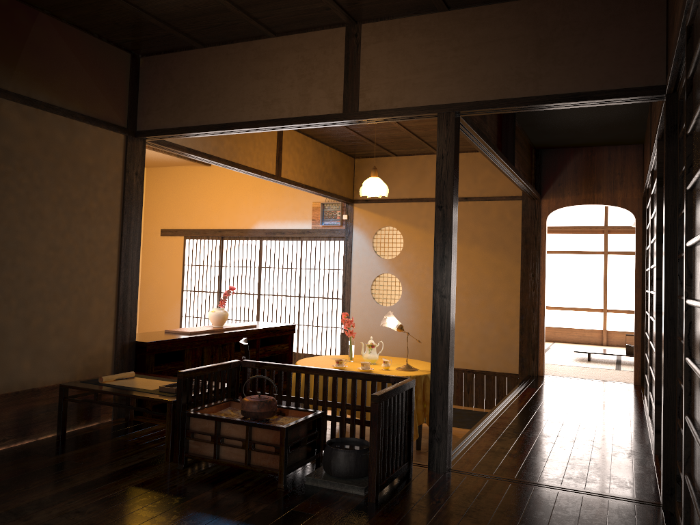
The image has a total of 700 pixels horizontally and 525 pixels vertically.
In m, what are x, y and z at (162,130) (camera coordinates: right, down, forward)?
(-1.33, -0.81, 4.28)

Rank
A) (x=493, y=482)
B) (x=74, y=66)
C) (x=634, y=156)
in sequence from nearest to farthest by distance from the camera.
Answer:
(x=493, y=482) → (x=74, y=66) → (x=634, y=156)

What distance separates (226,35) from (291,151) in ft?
8.24

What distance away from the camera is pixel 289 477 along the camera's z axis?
3.15 m

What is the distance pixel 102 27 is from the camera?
3.92 meters

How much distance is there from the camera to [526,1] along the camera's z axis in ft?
10.8

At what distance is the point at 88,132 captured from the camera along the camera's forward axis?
13.2 feet

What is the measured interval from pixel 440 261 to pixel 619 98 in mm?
1241

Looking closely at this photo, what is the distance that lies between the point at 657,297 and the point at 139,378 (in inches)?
133

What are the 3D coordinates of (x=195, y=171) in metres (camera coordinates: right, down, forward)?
(-2.29, -1.09, 9.02)

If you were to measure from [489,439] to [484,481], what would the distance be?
0.89 m

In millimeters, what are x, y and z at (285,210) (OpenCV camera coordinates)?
(-889, -469, 8338)

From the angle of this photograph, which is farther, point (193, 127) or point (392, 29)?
point (193, 127)

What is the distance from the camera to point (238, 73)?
405 centimetres

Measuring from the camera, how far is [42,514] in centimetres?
258

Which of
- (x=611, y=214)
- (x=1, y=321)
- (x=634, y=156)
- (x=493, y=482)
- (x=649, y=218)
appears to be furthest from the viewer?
(x=611, y=214)

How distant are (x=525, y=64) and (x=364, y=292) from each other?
15.9 ft

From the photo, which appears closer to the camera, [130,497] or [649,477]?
[130,497]

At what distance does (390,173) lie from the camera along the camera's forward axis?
773 cm

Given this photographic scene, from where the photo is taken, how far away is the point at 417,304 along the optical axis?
24.6 feet

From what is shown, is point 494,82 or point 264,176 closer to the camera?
point 494,82

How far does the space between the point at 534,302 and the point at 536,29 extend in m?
4.22

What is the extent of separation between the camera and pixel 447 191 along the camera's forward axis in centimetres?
340
